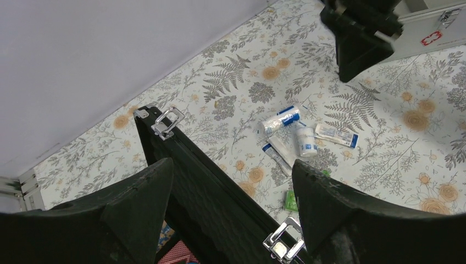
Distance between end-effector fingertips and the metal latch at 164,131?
The gap is 15.2 cm.
